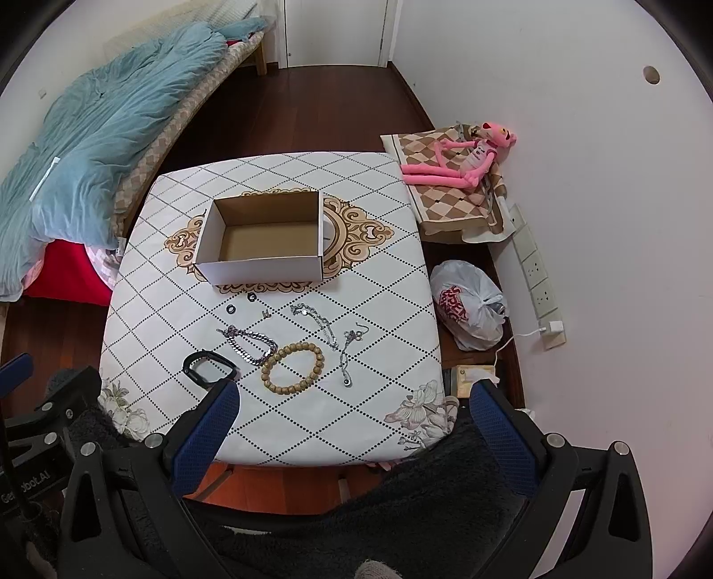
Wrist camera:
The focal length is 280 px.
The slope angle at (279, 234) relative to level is 2°.
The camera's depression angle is 64°.
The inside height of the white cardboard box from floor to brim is 3 in.
